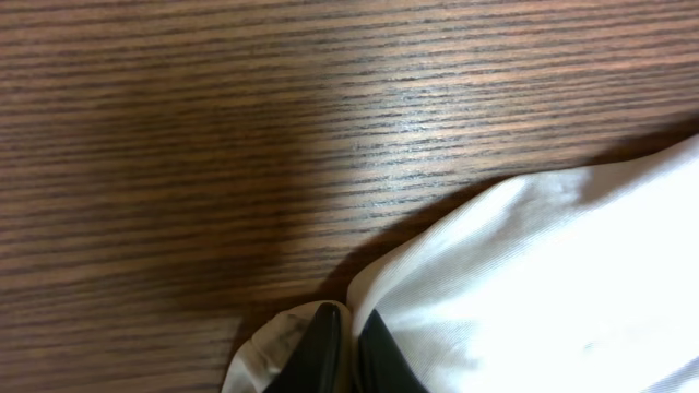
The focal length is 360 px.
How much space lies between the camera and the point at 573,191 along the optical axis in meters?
0.10

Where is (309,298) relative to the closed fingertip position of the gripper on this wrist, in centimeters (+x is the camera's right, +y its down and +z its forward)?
(-1.1, -0.4, 0.9)

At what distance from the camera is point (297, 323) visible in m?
0.10

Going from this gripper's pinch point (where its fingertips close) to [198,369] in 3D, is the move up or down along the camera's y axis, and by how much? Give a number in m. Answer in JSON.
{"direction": "down", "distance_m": 0.017}

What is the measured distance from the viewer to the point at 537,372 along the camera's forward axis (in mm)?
112

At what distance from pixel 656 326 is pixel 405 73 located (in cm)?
11.2

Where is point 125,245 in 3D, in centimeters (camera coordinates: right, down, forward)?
(-6.3, 1.3, 9.8)

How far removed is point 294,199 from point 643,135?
105mm

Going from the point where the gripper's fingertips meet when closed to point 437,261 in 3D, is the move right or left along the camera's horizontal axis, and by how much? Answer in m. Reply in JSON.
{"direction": "right", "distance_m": 0.026}

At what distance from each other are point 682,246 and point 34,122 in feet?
0.61

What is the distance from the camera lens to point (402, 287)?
0.10 meters

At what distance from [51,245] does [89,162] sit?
26 mm

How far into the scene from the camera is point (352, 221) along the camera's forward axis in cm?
10.2

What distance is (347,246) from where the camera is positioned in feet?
0.34

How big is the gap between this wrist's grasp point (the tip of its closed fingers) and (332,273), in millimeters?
15

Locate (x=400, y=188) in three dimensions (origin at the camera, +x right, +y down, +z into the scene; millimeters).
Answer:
(14, -3, 102)

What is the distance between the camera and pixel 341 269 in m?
0.10

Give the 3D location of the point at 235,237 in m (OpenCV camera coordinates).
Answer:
(-0.033, 0.011, 0.100)

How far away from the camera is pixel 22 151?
3.67 inches

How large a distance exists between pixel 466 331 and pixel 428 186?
0.148 ft

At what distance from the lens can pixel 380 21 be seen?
0.311 feet

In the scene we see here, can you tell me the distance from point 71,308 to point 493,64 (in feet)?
0.45
